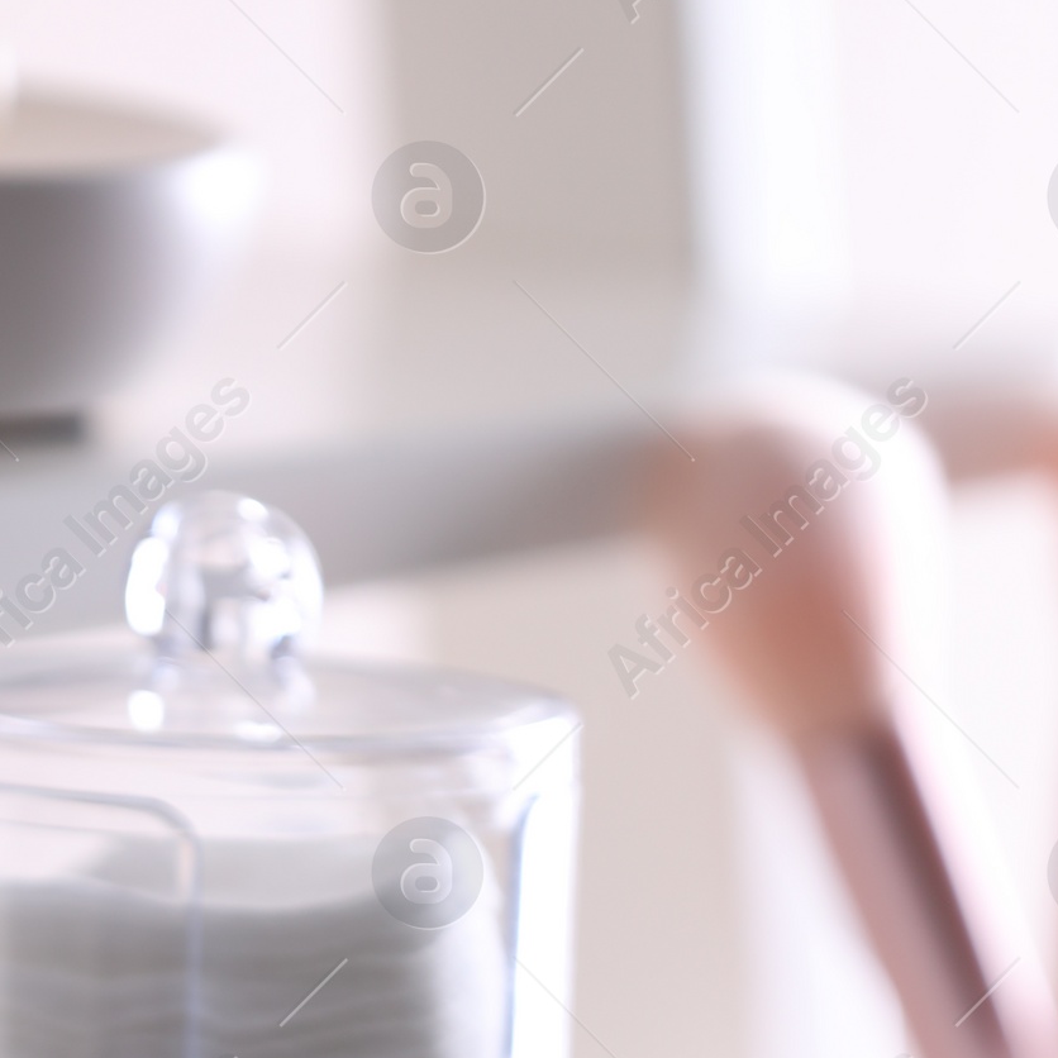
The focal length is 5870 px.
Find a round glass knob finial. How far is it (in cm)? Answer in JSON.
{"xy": [224, 577], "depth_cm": 60.7}
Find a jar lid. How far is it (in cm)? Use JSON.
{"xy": [203, 657], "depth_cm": 61.4}
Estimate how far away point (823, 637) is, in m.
0.688
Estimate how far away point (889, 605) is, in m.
0.692
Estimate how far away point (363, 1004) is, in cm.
59.5
